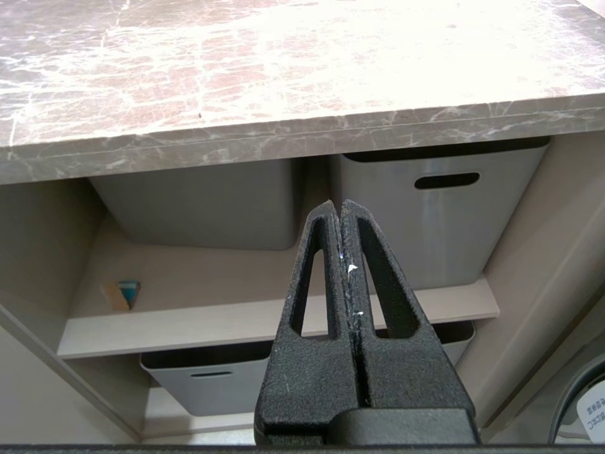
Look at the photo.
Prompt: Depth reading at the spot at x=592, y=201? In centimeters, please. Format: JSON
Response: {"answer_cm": 41.5}

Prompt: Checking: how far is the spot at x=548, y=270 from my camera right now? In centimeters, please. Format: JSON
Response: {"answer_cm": 50.6}

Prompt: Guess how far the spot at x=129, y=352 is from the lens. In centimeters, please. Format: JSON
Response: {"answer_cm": 63.2}

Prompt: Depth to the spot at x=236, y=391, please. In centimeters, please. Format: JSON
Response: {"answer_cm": 83.3}

